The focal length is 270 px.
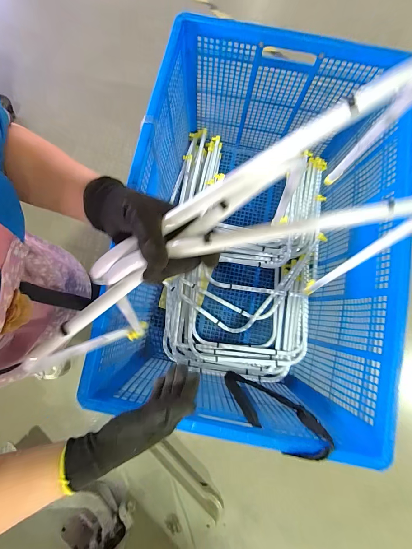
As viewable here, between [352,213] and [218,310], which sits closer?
[352,213]

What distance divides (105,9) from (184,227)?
7.428ft

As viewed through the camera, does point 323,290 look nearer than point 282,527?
Yes

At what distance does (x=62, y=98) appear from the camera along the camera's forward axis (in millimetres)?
1610

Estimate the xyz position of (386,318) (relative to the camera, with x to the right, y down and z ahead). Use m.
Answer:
(0.428, 0.103, 0.651)

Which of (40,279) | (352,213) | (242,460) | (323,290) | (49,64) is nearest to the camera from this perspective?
(352,213)

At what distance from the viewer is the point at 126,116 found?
1.594 m

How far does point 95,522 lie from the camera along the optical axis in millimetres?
1090

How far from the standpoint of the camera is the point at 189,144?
1.214 m

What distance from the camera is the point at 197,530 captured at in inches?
43.49

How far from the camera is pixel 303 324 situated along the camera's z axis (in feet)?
3.598

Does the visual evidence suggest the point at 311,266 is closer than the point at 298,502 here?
Yes

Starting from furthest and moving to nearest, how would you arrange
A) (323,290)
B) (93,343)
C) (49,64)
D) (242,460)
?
(49,64), (242,460), (323,290), (93,343)

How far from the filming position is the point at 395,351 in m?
0.613

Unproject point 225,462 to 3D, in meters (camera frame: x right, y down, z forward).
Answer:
(0.101, 0.996, 1.474)

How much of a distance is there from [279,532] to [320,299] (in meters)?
1.070

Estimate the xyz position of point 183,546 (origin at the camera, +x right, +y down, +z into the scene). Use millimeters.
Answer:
(-84, 1012, 1045)

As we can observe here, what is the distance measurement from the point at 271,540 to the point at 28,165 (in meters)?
1.654

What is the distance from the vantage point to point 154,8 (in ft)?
5.602

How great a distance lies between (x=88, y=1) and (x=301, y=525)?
324.2 cm

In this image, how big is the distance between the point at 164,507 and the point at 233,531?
0.384 meters

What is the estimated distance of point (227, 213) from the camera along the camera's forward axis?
0.894 ft

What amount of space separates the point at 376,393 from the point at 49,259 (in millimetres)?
809
